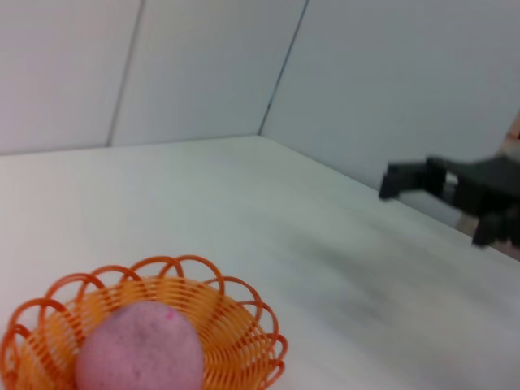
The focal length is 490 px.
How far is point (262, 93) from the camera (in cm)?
86.5
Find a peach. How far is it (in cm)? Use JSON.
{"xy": [139, 349], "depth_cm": 23.7}
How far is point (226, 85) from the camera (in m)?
0.76
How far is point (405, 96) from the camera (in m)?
0.82
